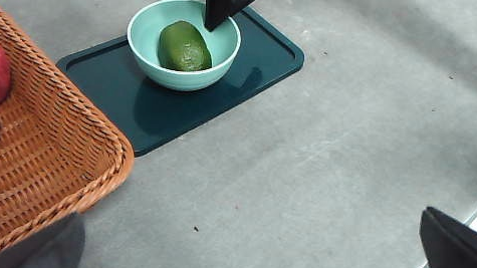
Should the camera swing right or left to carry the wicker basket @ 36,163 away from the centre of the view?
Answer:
right
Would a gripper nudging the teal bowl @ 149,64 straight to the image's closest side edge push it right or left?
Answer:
left
